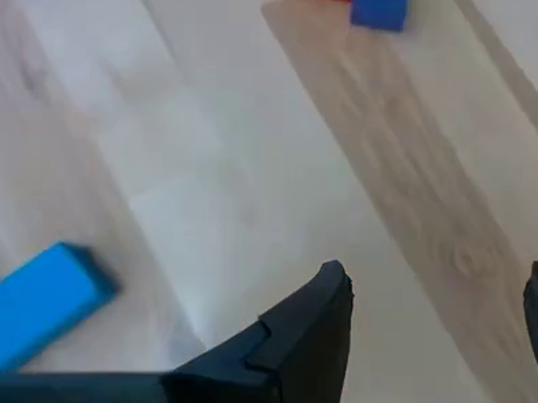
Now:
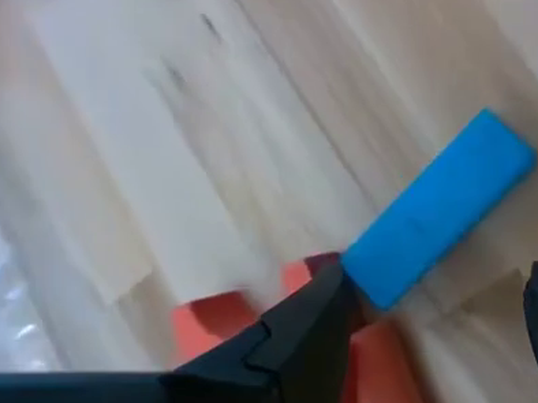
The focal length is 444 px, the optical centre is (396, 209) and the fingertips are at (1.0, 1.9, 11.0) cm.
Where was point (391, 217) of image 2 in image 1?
out of view
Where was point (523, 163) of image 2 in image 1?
[91, 298]
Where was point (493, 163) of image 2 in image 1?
[56, 295]
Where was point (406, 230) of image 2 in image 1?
out of view
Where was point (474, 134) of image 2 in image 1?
[39, 267]
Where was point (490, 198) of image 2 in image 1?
[47, 328]
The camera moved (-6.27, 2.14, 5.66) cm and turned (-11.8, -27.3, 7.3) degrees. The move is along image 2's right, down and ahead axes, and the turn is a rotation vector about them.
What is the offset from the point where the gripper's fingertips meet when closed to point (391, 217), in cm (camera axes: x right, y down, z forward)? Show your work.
In image 1: out of view, so can't triangulate
Estimated depth ≈ 15.3 cm
Right of the camera = (x − centre x) × depth / focal length = (391 − 396) × 15.3 / 444 = -0.2 cm
Down from the camera = (y − centre y) × depth / focal length = (217 − 209) × 15.3 / 444 = 0.3 cm
From the fingertips = (right, down, depth) − fingertips = (-0.2, 0.3, 15.3) − (1.0, 1.9, 11.0) = (-1.2, -1.6, 4.3) cm
Would closing now pinch that exact spot? no
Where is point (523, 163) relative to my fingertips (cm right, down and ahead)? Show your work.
In image 1: (91, 298)
Lens distortion: small
Corrected for the turn = (91, 298) rotated by (11.8, 27.3, -7.3) degrees = (349, 216)
Parallax in x = 349 − 523 = -174 px
Pixels from centre = 349 − 396 = -47 px
Depth = (focal length × move right − pixels from centre × move ahead) / parallax = (444 × (-6.27) − (-47) × 5.66) / (-174) = (-2783.88 − (-266.02)) / (-174) = -2517.86 / (-174) = 14.5 cm
Right of the camera = (x − centre x) × depth / focal length = (523 − 396) × 14.5 / 444 = 4.1 cm
Down from the camera = (y − centre y) × depth / focal length = (163 − 209) × 14.5 / 444 = -1.5 cm
From the fingertips = (right, down, depth) − fingertips = (4.1, -1.5, 14.5) − (1.0, 1.9, 11.0) = (3.1, -3.4, 3.5) cm
Would closing now pinch that exact spot? no
